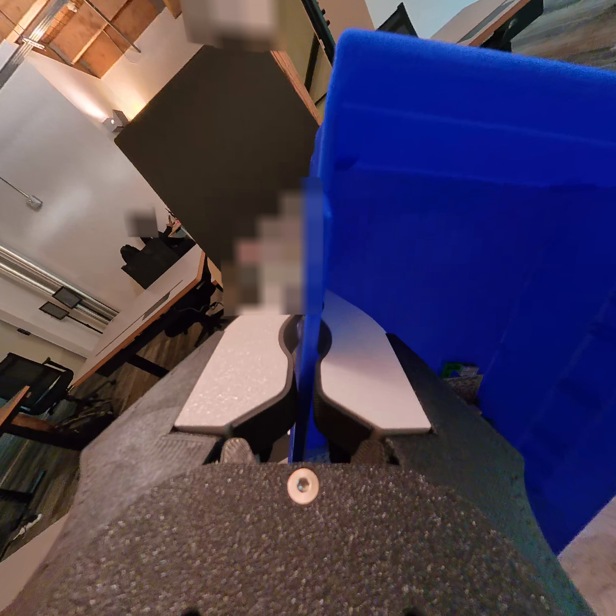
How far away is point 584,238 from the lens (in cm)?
16.9

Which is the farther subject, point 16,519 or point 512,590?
point 16,519

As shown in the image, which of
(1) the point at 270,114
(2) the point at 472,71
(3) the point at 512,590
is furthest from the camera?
(1) the point at 270,114

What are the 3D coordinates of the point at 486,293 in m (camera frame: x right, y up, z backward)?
(0.141, 0.011, -0.205)

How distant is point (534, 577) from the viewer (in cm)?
4.1

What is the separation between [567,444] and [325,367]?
220 millimetres

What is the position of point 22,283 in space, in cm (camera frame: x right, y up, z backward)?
(-432.1, 37.2, -391.8)

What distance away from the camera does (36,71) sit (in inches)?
116.39

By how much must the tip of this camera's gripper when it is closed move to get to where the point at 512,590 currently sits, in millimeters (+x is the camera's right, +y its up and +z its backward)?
(31, -51, 106)

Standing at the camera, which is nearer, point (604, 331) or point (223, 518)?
point (223, 518)

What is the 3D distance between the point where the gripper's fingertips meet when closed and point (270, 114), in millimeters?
403

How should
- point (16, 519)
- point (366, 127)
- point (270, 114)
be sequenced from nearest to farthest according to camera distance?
point (366, 127), point (270, 114), point (16, 519)

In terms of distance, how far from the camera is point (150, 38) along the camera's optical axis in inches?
176.55

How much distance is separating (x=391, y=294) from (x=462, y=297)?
0.197 feet

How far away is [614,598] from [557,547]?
0.161 meters

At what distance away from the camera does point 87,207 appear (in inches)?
146.45

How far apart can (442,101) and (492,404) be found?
9.75 inches

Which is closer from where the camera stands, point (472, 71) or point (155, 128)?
point (472, 71)

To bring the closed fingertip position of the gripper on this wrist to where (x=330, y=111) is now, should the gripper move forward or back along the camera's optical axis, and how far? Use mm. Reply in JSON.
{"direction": "back", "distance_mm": 44}

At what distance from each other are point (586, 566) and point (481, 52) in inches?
17.84

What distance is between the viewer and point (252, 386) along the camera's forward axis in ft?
0.240

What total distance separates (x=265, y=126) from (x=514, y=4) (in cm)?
179.0

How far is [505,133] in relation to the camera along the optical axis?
116 millimetres

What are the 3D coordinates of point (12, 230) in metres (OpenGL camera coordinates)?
(-4.175, 1.099, -3.649)

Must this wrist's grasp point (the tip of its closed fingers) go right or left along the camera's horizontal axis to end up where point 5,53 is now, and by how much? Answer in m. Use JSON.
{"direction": "left", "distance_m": 3.292}

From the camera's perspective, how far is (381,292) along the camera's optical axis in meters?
0.193

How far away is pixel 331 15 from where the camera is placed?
3.652 meters
